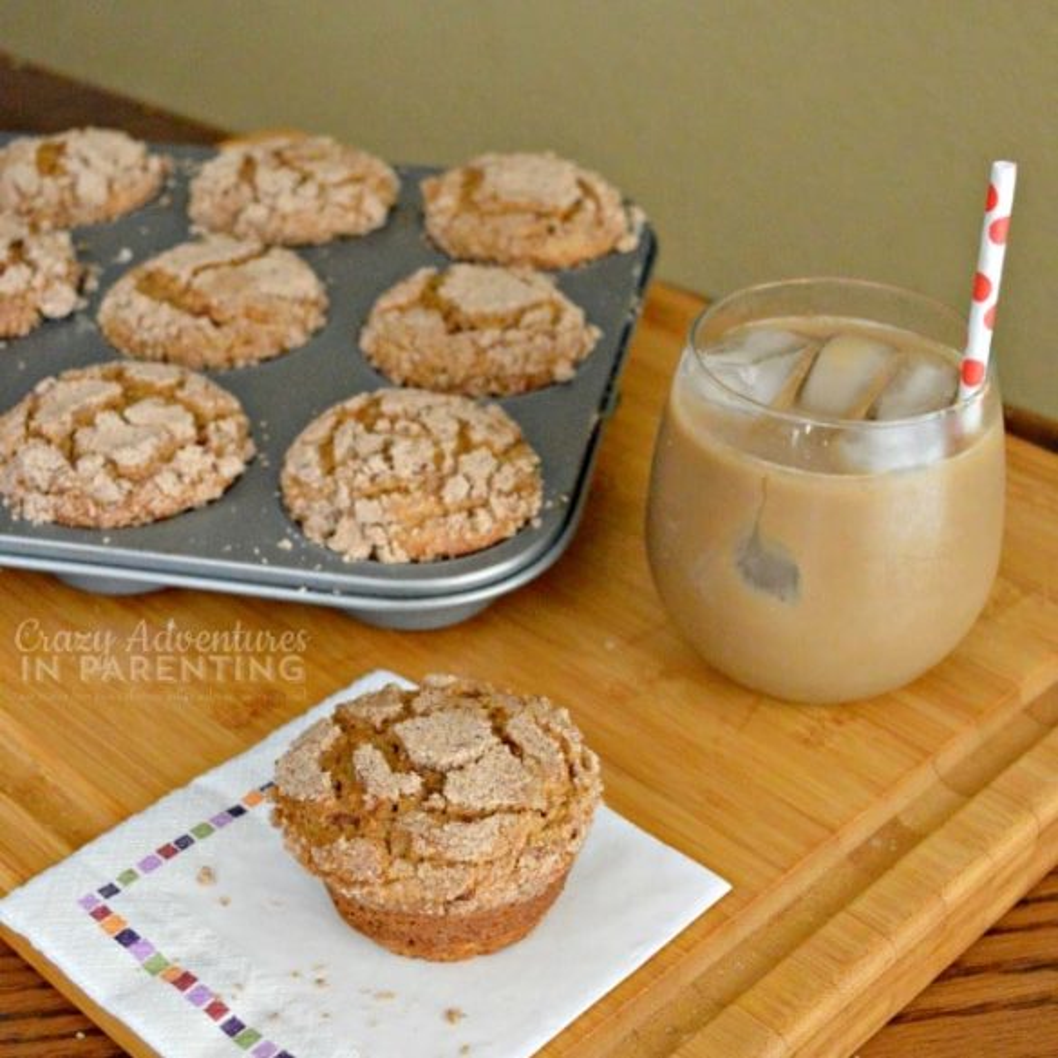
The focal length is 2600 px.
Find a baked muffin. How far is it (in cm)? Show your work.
Pixel: (438, 814)
Edges: (275, 814), (594, 811)
Apparent size = sqrt((594 - 275)^2 + (814 - 811)^2) = 319 px
Physical size: about 8.2 cm
Depth = focal length * physical size / apparent size = 2600 * 8.2 / 319 = 66.8 cm
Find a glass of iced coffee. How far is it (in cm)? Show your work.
Pixel: (825, 489)
Edges: (818, 699), (832, 279)
Apparent size = sqrt((832 - 818)^2 + (699 - 279)^2) = 420 px
Physical size: about 11.8 cm
Depth = focal length * physical size / apparent size = 2600 * 11.8 / 420 = 73.0 cm
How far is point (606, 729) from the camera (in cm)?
76.2
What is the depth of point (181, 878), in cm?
69.9
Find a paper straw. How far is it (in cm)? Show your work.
Pixel: (988, 275)
Edges: (966, 396), (1006, 161)
Apparent size = sqrt((1006 - 966)^2 + (396 - 161)^2) = 238 px
Physical size: about 6.2 cm
Depth = focal length * physical size / apparent size = 2600 * 6.2 / 238 = 67.7 cm
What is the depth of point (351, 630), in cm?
80.6
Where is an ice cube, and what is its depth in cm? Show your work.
Pixel: (762, 364)
Edges: (706, 362), (809, 364)
Apparent size = sqrt((809 - 706)^2 + (364 - 362)^2) = 103 px
Physical size: about 2.9 cm
Depth = focal length * physical size / apparent size = 2600 * 2.9 / 103 = 73.2 cm
